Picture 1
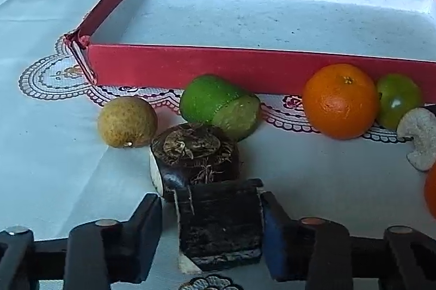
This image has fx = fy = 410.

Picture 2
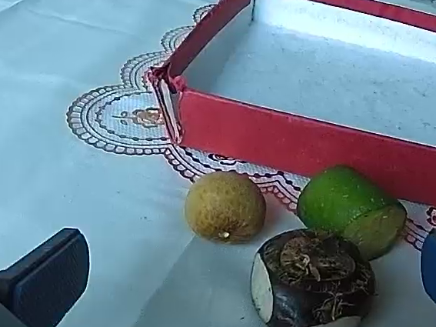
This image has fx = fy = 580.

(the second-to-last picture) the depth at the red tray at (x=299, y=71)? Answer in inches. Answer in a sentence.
That's 9.2 in.
